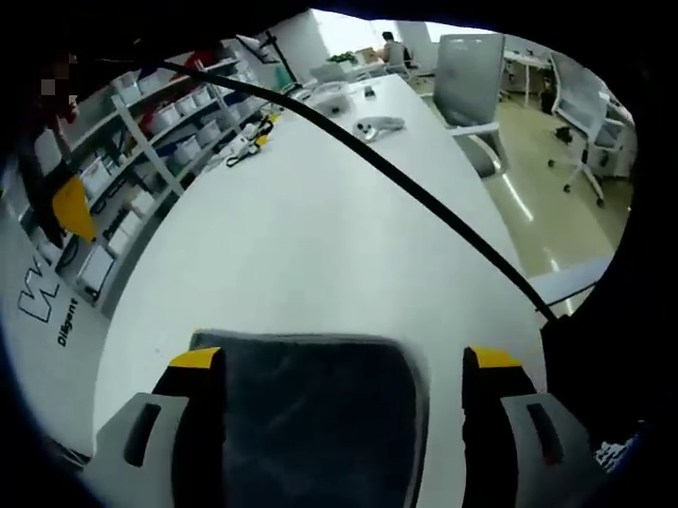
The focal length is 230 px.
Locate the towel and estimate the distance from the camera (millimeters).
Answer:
(318, 413), 174 millimeters

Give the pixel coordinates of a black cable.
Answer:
[424, 201]

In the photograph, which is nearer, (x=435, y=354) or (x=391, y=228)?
(x=435, y=354)

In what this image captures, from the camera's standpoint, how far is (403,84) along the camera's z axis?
0.85 meters

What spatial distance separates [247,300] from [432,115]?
2.042 feet

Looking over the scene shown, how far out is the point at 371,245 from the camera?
295mm

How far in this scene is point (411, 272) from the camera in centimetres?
25.0

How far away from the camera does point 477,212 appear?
26.7cm

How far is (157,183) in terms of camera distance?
192.8cm

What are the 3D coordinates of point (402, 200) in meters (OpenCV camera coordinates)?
(0.090, -0.081, 0.328)

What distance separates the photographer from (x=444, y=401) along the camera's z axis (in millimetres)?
154

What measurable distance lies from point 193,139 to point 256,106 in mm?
1647

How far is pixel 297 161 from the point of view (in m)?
0.56

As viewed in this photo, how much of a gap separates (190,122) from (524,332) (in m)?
3.91

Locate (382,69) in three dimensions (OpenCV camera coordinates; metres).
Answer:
(0.490, -2.267, 2.053)

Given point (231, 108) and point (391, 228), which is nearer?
point (391, 228)

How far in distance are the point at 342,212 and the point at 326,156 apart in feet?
0.78

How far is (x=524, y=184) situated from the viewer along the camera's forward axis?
1.26 m
